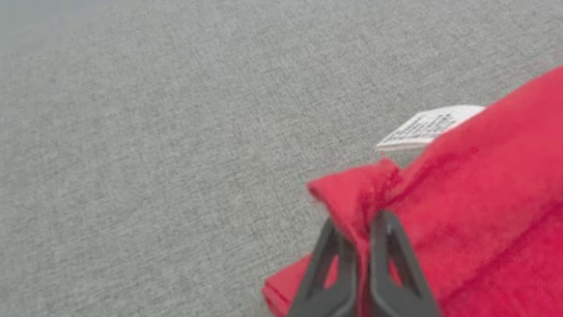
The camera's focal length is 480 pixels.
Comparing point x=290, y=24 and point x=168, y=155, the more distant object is point x=290, y=24.
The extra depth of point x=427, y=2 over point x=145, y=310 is 7.7 centimeters.
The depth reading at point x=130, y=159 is 20.8 centimeters.
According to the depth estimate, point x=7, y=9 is 56.8 centimeters from the camera.
